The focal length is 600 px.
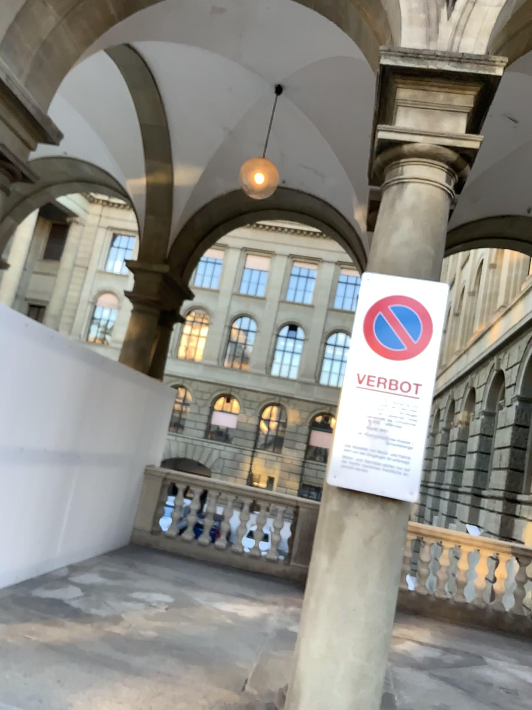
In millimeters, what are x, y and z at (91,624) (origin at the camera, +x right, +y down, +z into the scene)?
(-1225, 1950, 4199)

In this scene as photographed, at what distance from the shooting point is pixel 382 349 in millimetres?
2734

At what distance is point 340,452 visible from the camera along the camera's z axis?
270cm

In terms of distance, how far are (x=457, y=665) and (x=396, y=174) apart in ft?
13.6

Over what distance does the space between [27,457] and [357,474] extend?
3.23 metres

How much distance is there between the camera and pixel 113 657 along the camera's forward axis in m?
3.73

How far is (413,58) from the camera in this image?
2973 mm

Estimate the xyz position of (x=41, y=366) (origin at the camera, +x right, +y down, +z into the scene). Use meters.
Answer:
(-1.80, 0.15, 4.78)

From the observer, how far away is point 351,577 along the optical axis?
2604mm

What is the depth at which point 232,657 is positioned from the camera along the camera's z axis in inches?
164

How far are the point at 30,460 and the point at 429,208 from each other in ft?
12.2

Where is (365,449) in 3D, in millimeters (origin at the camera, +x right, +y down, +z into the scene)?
(451, 456, 2666)

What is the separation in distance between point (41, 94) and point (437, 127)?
2905 millimetres

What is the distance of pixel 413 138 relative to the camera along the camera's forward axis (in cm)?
295

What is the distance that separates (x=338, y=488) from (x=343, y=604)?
494 millimetres

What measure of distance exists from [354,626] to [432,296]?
4.97ft

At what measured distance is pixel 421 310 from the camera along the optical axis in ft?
9.04

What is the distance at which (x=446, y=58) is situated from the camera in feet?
9.66
